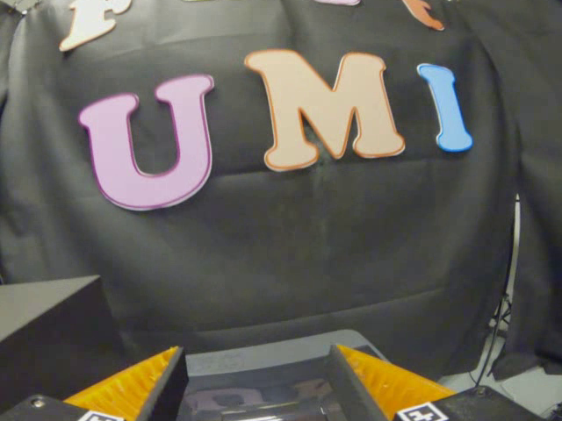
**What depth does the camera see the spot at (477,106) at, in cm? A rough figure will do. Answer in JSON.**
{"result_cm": 64}

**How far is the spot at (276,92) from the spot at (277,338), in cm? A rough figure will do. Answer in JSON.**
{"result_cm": 60}

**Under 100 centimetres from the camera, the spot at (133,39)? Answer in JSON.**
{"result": true}

